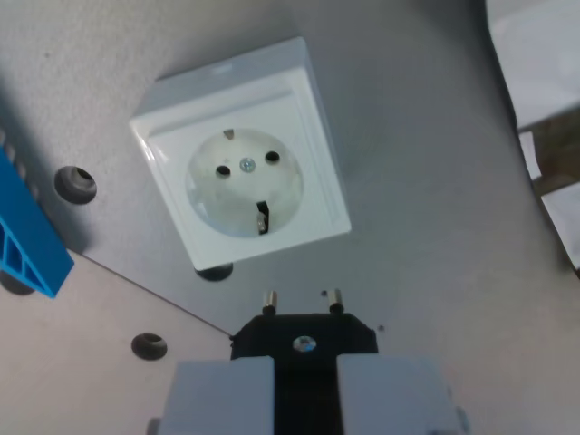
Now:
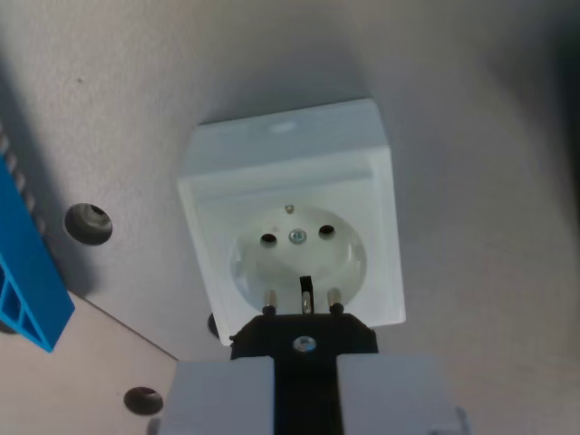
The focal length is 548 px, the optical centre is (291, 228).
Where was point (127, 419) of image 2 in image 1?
[137, 364]
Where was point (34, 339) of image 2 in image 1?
[37, 287]
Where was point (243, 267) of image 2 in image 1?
[199, 194]
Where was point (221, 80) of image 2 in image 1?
[168, 37]
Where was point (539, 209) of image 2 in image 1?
[476, 122]
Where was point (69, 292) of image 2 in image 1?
[68, 249]
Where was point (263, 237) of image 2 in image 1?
[218, 170]
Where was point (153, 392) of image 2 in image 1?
[158, 340]
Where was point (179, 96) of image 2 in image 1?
[134, 57]
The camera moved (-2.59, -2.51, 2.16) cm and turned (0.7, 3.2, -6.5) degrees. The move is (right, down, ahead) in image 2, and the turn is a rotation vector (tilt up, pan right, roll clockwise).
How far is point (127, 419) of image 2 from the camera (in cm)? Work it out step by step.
Match in image 1: (137, 364)
Lens distortion: small
With the camera's turn undone = (137, 364) rotated by (-0.7, -3.2, 6.5) degrees = (88, 353)
Disparity in y = 353 − 419 = -66 px
Pixels from centre = 353 − 228 = 125 px
Depth = (focal length × move down − pixels from centre × move ahead) ÷ disparity = (548 × (-2.51) − 125 × 2.16) ÷ (-66) = (-1375.48 − 270) ÷ (-66) = -1645.48 ÷ (-66) = 24.9 cm
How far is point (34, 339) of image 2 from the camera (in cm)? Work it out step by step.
Match in image 1: (37, 287)
Lens distortion: small
With the camera's turn undone = (37, 287) rotated by (-0.7, -3.2, 6.5) degrees = (-7, 264)
Disparity in y = 264 − 339 = -75 px
Pixels from centre = 264 − 228 = 36 px
Depth = (focal length × move down − pixels from centre × move ahead) ÷ disparity = (548 × (-2.51) − 36 × 2.16) ÷ (-75) = (-1375.48 − 77.76) ÷ (-75) = -1453.24 ÷ (-75) = 19.4 cm
